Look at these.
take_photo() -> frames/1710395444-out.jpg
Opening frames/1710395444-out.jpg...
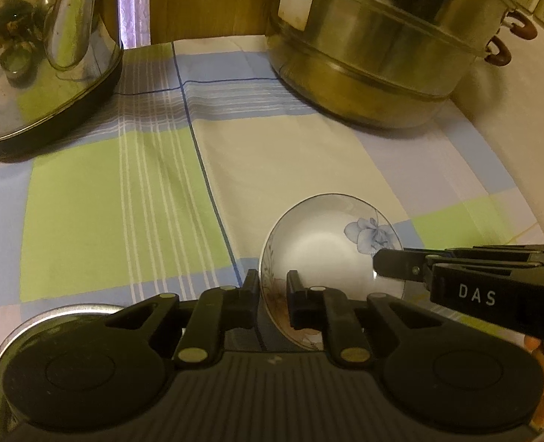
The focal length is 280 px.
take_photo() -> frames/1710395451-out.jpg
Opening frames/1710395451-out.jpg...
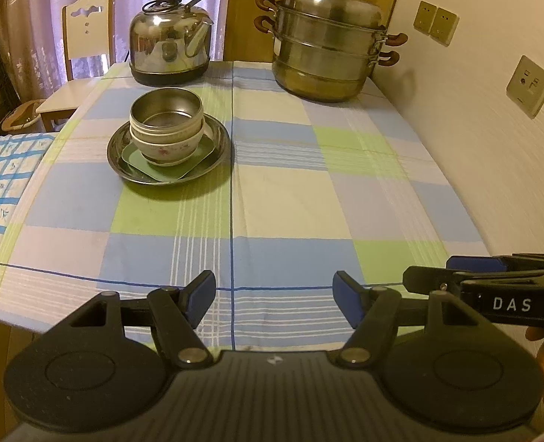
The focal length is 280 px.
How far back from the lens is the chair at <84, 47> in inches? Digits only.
44.7
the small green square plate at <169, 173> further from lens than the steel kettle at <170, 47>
no
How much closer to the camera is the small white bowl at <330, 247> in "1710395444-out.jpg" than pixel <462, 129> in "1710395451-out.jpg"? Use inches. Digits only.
11.4
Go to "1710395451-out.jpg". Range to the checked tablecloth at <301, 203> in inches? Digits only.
16.7
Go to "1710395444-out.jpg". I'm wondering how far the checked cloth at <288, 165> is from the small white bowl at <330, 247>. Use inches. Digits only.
3.7
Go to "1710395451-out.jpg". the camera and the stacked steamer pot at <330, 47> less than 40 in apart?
yes
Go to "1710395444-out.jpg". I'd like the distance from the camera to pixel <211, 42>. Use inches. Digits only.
13.4
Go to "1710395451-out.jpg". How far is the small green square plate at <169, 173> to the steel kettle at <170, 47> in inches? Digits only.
14.1
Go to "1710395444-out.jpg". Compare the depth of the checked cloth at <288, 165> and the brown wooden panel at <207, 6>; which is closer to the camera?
checked cloth
